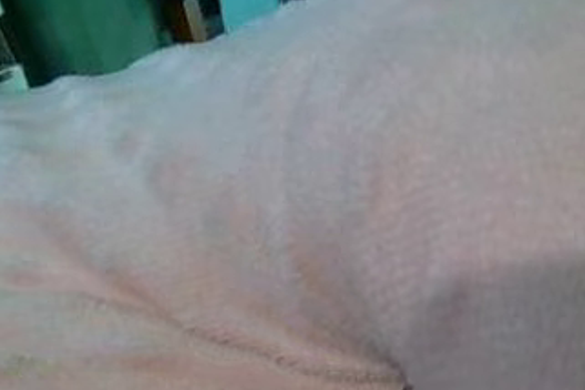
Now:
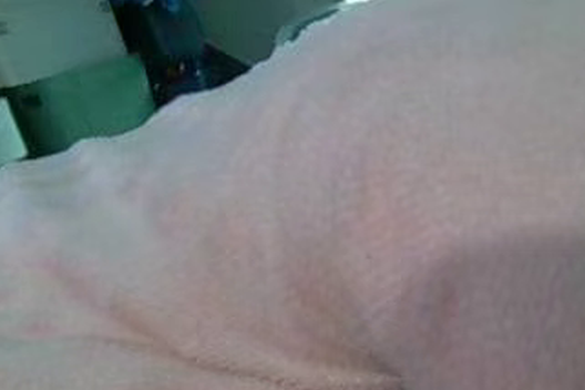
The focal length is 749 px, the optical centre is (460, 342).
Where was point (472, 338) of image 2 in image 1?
moved
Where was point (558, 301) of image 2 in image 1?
moved
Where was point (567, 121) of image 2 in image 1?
moved
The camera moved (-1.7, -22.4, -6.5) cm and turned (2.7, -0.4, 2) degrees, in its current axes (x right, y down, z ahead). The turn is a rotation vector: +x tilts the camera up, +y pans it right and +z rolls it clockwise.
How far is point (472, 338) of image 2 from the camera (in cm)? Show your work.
In image 1: it moved, so can't triangulate
Estimated depth ≈ 6.4 cm
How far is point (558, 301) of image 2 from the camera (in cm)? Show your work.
In image 1: it moved, so can't triangulate
Estimated depth ≈ 6.2 cm
